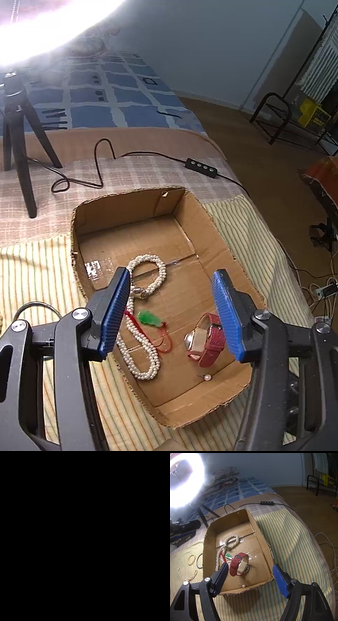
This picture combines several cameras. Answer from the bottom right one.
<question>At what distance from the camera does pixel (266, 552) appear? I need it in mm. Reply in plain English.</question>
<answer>Seen from the camera, pixel (266, 552) lies at a depth of 194 millimetres.</answer>
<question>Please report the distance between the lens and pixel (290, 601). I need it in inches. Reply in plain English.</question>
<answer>Pixel (290, 601) sits 1.7 inches from the camera.</answer>
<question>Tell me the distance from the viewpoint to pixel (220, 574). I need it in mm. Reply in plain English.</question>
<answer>From the viewpoint of this photo, pixel (220, 574) is 78 millimetres away.</answer>
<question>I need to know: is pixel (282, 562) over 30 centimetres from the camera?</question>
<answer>No</answer>
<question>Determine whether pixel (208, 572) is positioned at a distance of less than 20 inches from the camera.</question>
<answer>Yes</answer>
